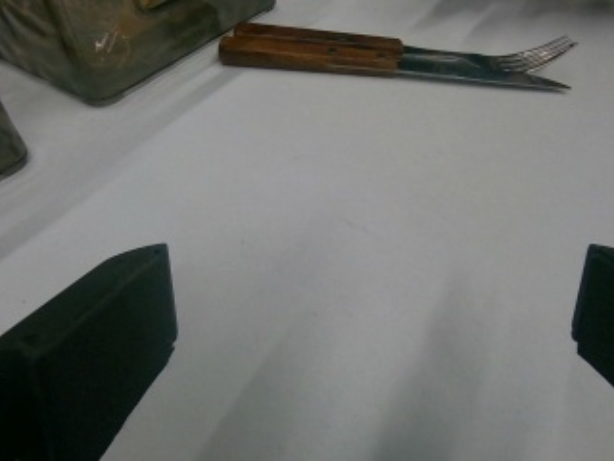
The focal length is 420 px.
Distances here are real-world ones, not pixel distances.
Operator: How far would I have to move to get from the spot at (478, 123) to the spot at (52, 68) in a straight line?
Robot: 20.8 cm
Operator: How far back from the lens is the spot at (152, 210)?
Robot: 16.6 cm
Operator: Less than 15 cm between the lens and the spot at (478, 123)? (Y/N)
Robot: N
